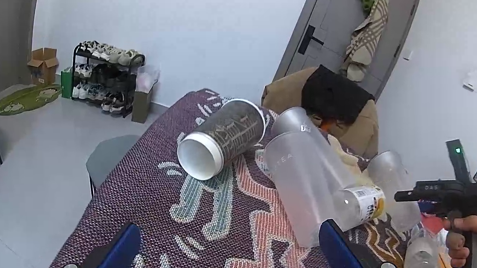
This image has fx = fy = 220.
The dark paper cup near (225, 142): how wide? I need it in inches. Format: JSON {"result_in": 2.7}
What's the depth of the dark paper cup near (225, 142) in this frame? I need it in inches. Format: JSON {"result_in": 11.2}
